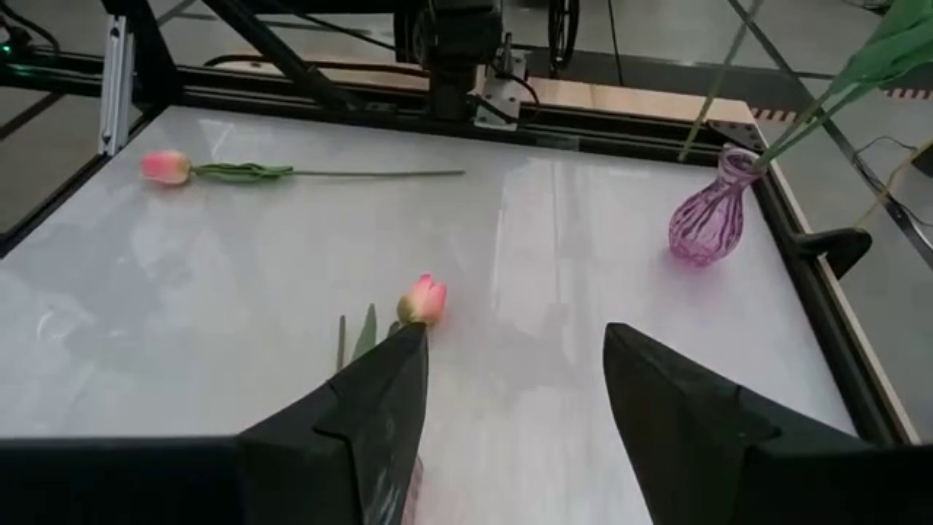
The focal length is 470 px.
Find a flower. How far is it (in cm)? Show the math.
Position in the image: (423, 301)
Opposite edges: (402, 298), (445, 300)
Size in pixels = √((445 − 402)² + (300 − 298)²) = 43 px
Physical size ≈ 3.6 cm
Depth = focal length × physical size / size in pixels = 470 × 3.6 / 43 = 39.3 cm
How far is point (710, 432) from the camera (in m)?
0.066
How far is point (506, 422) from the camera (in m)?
0.343
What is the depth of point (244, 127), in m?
0.576
